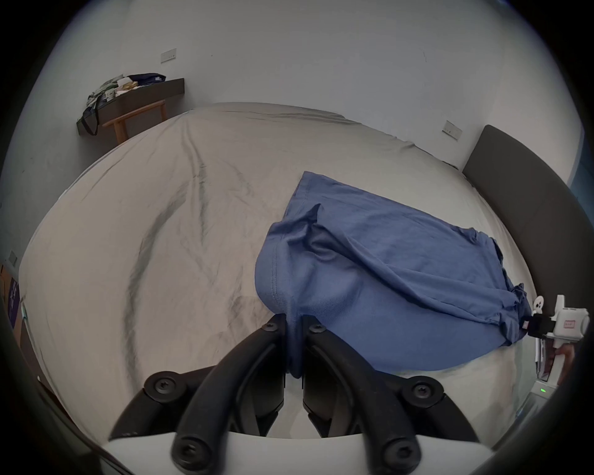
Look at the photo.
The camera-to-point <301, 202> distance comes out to 28 cm.
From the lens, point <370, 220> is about 28 cm away.
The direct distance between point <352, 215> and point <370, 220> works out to 3 cm.
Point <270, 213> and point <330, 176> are 18 cm apart.
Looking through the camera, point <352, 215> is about 28 cm away.
